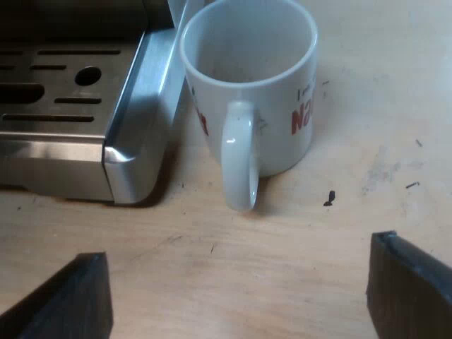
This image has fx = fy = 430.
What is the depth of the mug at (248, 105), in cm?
27.8
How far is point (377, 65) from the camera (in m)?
0.364
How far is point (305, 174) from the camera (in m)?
0.313
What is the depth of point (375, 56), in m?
0.370
